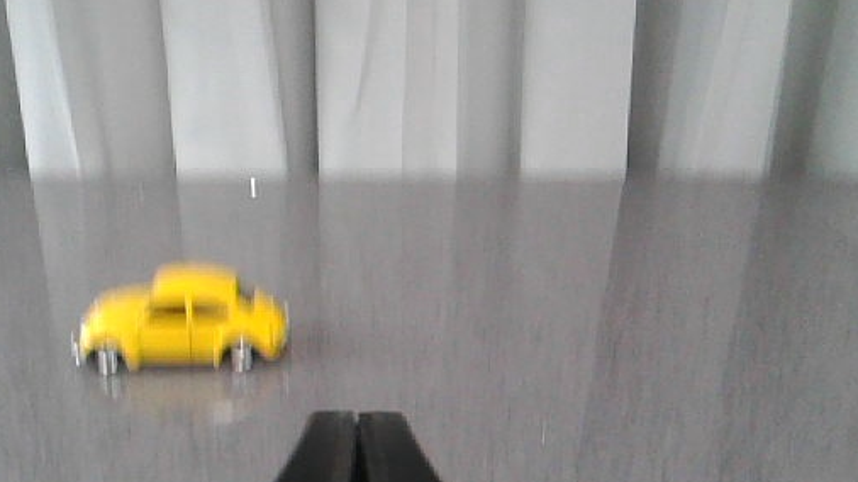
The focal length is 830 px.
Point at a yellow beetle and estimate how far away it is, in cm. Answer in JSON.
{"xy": [183, 325], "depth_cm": 42.7}
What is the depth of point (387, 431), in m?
0.106
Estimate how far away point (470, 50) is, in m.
0.723
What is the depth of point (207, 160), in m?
0.767
